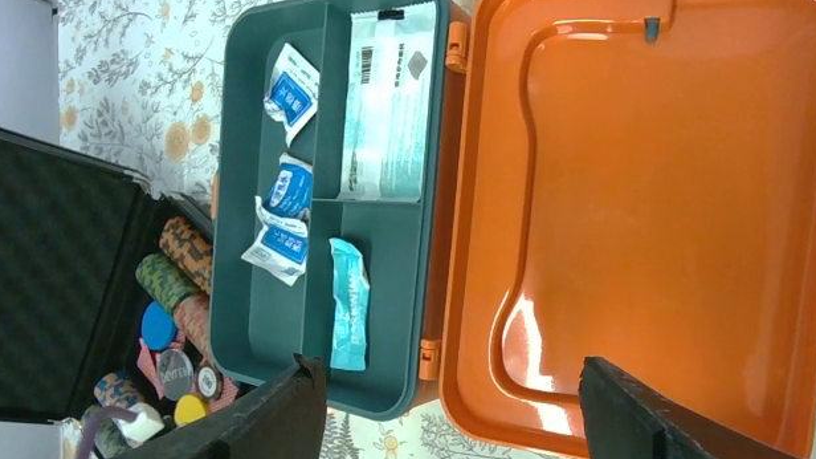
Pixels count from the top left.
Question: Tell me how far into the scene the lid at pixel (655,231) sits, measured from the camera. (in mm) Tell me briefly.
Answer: Approximately 261 millimetres.

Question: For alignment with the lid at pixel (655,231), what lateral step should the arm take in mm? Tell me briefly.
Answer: Approximately 91 millimetres to the right.

